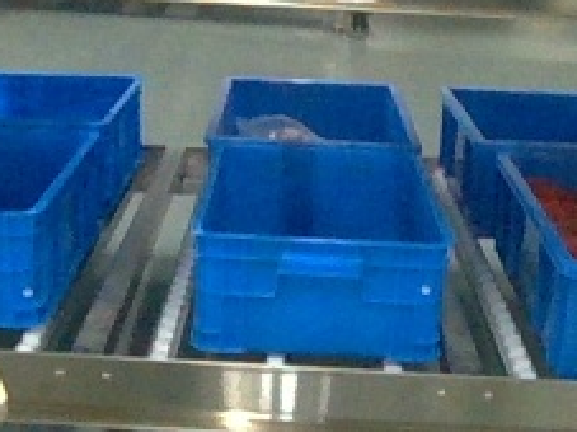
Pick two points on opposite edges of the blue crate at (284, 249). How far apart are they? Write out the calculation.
Physical size ≈ 30.9 cm
Endpoints: (196, 245), (447, 258)
Size in the image = √((447 − 196)² + (258 − 245)²) = 251 px
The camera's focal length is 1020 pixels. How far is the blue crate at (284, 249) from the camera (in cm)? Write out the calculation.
Distance = focal length × physical size / size in the image = 1020 × 30.9 / 251 = 125.6 cm
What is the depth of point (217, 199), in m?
1.493
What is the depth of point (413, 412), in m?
1.282
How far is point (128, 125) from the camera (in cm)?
192.5
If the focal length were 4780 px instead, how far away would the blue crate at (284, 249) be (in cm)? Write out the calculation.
Distance = focal length × physical size / size in the image = 4780 × 30.9 / 251 = 588.5 cm
